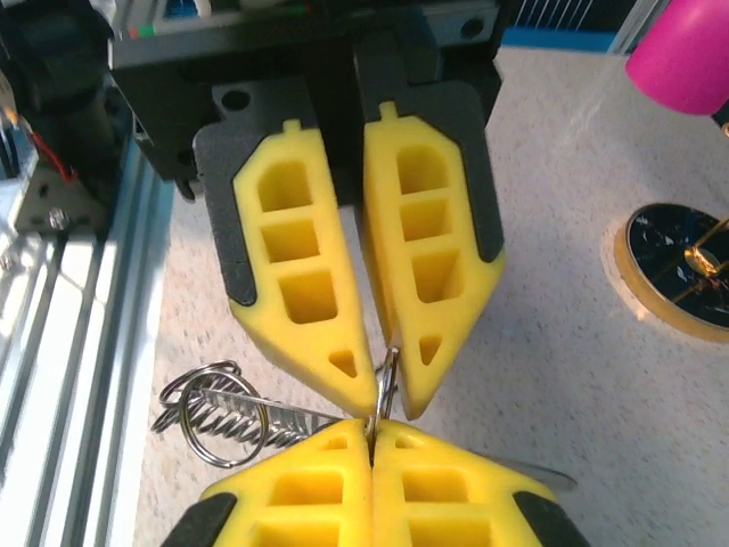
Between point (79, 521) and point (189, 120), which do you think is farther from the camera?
point (79, 521)

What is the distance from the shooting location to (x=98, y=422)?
29.6 cm

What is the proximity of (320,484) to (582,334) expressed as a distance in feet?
1.22

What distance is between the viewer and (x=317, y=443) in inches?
3.13

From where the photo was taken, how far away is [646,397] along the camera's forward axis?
363 mm

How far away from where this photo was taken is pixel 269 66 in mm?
99

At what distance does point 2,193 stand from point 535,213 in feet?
1.64

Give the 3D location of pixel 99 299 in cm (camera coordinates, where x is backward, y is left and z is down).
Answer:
(-34.4, 20.7, 1.6)

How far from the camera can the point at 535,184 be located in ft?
1.61

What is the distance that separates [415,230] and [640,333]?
387 mm

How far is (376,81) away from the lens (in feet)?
0.31

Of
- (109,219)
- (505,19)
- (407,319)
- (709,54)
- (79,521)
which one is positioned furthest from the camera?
(109,219)

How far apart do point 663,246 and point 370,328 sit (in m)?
0.30

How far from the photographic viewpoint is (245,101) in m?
0.10

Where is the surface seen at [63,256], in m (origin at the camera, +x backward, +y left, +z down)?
(-0.359, 0.246, -0.017)

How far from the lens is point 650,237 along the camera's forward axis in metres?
0.44

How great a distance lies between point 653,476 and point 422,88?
35.9cm

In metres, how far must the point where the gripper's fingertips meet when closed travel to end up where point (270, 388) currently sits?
0.24

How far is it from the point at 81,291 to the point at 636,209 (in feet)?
1.80

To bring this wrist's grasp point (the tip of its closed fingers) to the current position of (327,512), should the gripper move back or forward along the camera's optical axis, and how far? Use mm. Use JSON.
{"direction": "back", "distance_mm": 34}

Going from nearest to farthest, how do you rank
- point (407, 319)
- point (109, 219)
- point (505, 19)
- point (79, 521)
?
point (407, 319)
point (505, 19)
point (79, 521)
point (109, 219)

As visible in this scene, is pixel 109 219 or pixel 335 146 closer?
pixel 335 146

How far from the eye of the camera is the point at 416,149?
9.5cm

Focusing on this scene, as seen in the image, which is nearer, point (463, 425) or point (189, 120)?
point (189, 120)

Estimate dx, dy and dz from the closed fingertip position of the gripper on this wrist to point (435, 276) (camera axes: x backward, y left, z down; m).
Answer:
(-0.004, -0.014, -0.035)

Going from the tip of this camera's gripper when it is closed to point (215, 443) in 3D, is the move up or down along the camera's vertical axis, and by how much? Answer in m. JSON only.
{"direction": "down", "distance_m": 0.075}

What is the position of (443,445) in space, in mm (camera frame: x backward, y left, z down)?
(-78, -14, 29)
